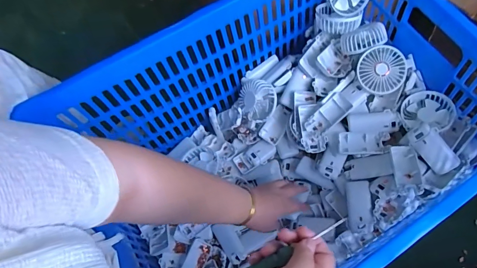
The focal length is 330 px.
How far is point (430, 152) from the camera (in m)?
0.55
